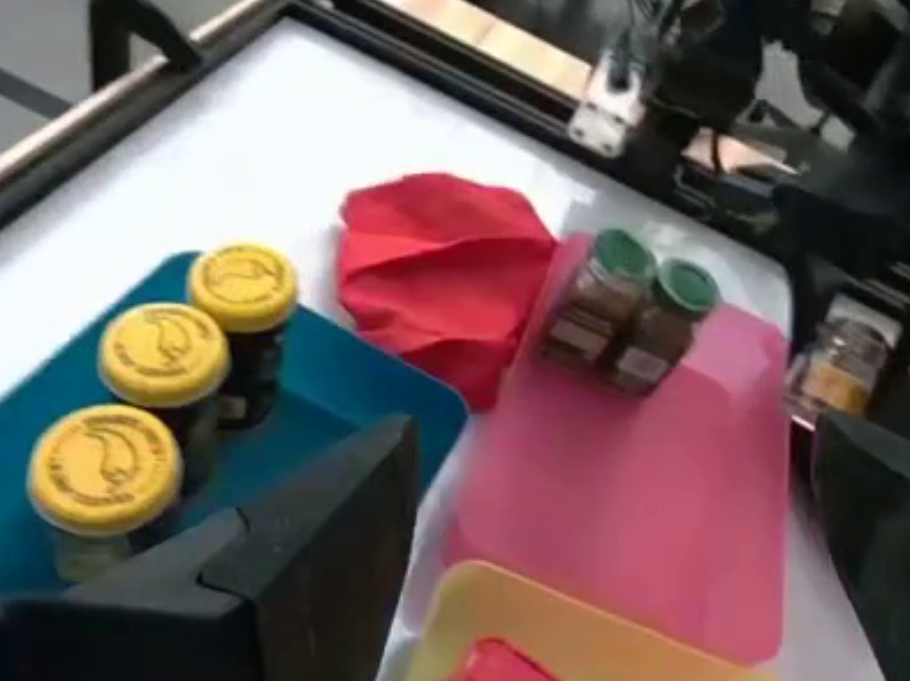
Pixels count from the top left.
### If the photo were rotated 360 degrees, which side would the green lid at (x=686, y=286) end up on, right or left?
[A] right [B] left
A

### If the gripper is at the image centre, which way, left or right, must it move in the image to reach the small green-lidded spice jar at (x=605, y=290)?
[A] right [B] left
A

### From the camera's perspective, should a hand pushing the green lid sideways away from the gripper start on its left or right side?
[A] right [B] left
B

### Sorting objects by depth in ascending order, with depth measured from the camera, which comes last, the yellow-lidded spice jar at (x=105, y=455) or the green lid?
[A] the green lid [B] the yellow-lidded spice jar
A

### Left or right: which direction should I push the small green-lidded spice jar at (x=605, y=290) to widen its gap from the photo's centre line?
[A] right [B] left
A

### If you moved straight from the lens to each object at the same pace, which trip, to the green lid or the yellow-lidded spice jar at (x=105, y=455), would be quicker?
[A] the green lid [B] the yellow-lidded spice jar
B

